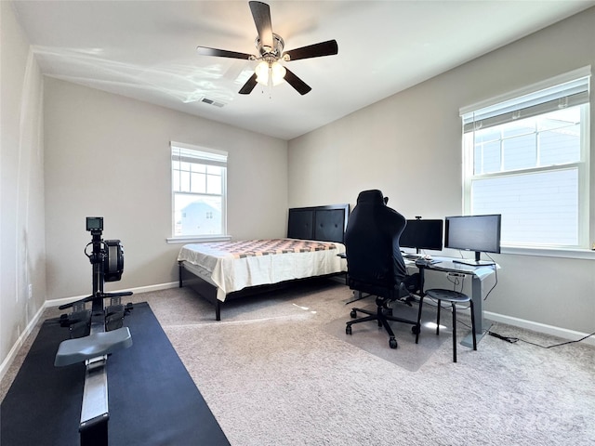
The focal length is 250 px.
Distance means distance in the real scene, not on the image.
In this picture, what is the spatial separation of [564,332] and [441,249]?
47.3 inches

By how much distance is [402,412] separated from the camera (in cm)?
141

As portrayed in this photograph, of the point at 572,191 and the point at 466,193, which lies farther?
the point at 466,193

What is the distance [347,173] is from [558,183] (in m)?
2.57

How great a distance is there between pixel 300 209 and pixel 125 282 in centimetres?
321

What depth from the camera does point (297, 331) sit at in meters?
2.46

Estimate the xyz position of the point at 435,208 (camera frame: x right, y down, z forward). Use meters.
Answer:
(1.76, -0.18, 3.13)

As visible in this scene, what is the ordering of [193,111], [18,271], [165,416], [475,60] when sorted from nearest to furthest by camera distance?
[165,416] → [18,271] → [475,60] → [193,111]

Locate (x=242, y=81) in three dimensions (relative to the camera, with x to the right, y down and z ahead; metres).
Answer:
(-0.72, -1.85, 3.20)

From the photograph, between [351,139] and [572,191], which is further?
[351,139]

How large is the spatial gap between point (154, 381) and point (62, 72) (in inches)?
147

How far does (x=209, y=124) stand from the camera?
4.39 m

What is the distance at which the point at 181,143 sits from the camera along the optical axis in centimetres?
404

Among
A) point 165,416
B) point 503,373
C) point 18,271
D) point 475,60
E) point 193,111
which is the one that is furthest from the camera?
point 193,111

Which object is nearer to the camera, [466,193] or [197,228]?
[466,193]

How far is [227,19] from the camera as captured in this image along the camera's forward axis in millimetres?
2201

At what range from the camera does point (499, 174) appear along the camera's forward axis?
268cm

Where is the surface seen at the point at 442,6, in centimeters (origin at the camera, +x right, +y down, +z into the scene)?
(124, -184, 209)

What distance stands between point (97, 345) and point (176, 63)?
2962mm

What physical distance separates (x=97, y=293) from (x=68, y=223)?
53.1 inches

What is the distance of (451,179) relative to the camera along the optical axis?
118 inches

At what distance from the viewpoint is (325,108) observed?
157 inches

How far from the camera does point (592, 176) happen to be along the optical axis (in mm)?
2139
